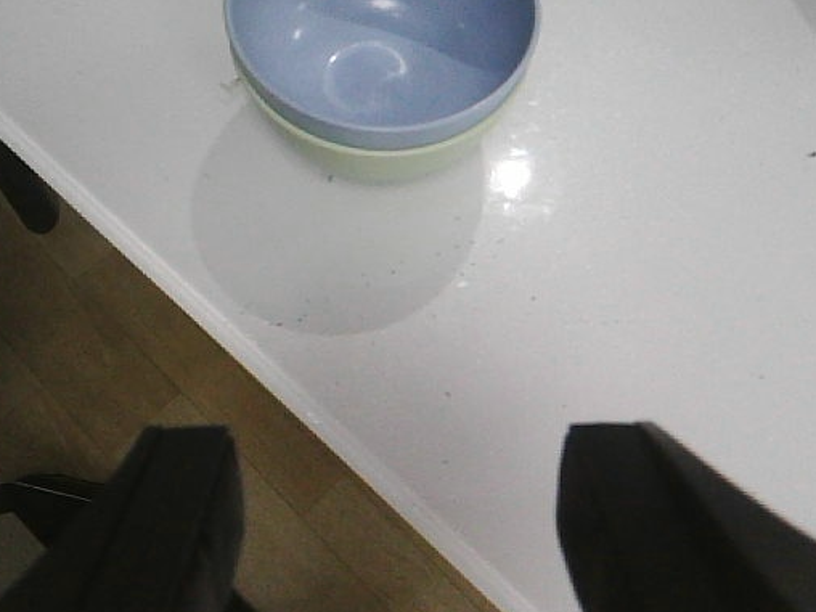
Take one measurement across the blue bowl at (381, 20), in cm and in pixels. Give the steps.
True size ~ 13.2 cm
Opposite edges: (227, 27), (537, 27)
Size in pixels = 537 - 227 = 310 px
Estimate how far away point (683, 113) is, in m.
0.41
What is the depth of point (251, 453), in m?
1.09
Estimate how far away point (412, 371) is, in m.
0.34
